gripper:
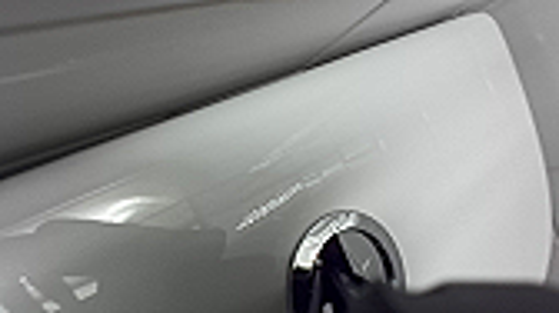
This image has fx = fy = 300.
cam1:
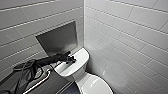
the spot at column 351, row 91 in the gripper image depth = 15.9 centimeters
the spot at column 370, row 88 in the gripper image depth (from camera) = 16.5 centimeters
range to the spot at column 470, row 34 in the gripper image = 22.5 centimeters
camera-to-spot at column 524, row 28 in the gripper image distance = 24.9 centimeters
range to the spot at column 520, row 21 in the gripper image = 24.9 centimeters
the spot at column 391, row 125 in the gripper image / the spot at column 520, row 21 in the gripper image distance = 19.0 centimeters
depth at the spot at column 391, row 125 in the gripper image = 16.8 centimeters
